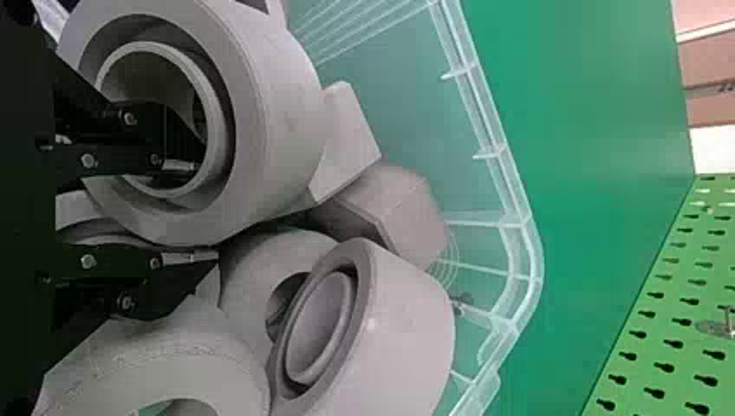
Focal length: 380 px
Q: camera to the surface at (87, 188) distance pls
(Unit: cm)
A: I'd estimate 16.2 centimeters.
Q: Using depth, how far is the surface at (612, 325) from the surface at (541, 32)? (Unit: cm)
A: That's roughly 50.2 centimeters.
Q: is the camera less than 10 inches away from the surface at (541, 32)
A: No
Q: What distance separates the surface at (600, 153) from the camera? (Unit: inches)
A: Somewhere near 23.7 inches.
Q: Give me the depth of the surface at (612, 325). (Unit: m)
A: Roughly 0.645 meters.
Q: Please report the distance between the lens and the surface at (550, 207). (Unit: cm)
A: Somewhere near 51.5 centimeters.
